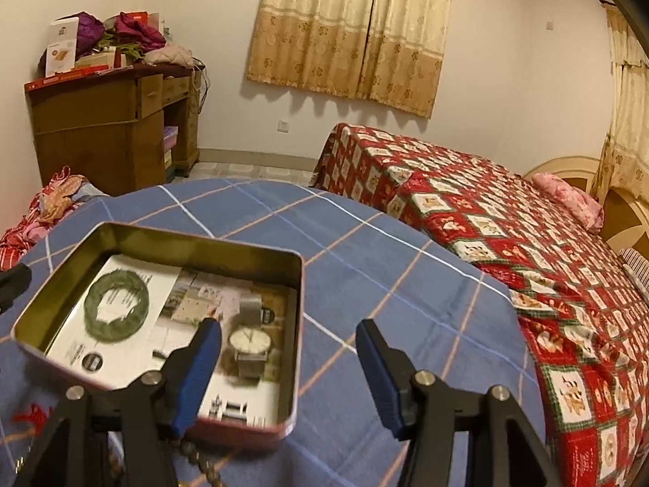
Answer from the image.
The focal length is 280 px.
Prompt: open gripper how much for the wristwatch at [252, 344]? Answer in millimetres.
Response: About 23 mm, judging by the image.

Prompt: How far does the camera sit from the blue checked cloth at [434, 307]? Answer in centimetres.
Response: 25.8 cm, roughly.

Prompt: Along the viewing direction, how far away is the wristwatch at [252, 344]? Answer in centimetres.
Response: Estimated at 18.0 cm.

